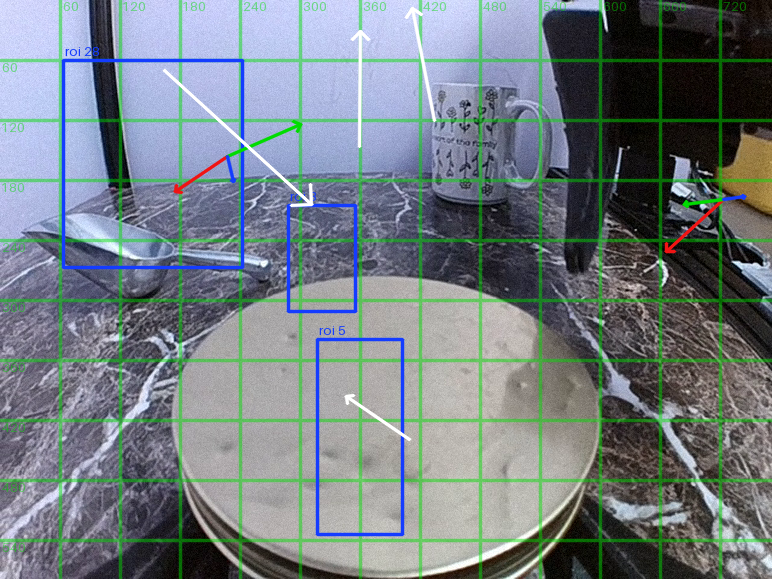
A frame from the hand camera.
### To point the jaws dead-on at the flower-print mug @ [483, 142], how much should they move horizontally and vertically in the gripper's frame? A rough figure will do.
96 millimetres to the right / 67 millimetres up

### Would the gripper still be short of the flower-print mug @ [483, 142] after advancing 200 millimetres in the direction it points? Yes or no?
yes

